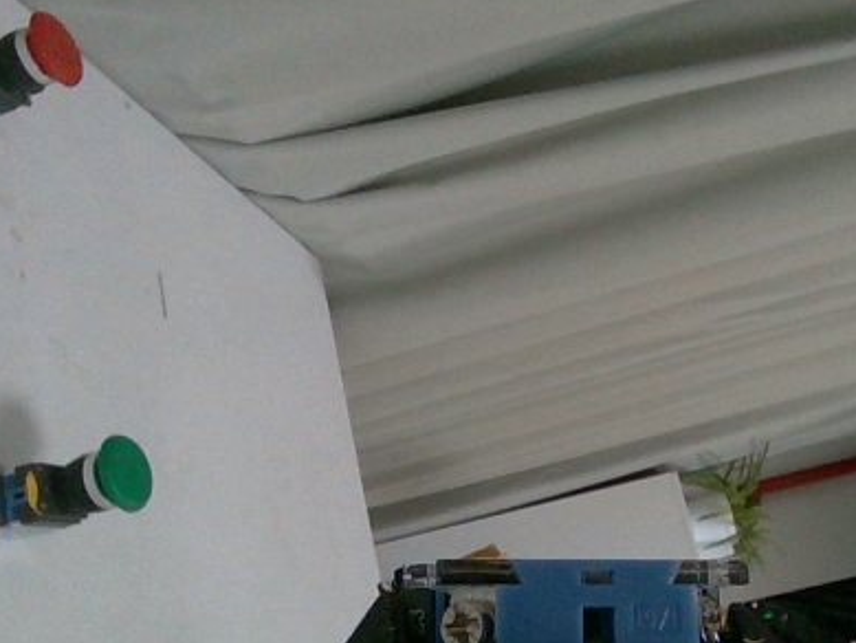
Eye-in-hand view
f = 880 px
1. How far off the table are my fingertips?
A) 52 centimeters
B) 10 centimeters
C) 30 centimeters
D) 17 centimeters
C)
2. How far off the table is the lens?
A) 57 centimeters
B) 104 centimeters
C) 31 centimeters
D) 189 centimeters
C)
